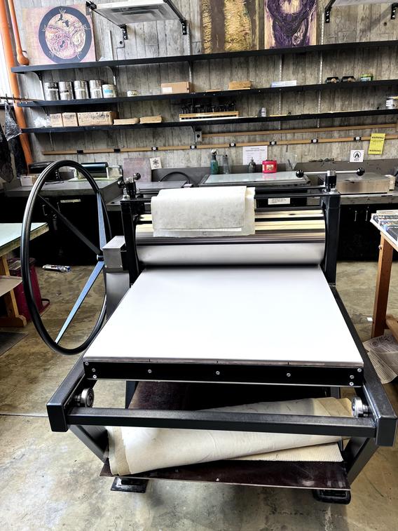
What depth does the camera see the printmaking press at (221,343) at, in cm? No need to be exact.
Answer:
160 centimeters
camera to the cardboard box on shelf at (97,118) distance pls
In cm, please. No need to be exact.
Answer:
410 centimeters
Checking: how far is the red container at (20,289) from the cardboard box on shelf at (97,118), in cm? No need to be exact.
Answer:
155 centimeters
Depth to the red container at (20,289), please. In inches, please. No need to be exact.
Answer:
126 inches
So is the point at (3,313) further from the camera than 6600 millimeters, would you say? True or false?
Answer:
false
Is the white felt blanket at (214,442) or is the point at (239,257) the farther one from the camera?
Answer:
the point at (239,257)
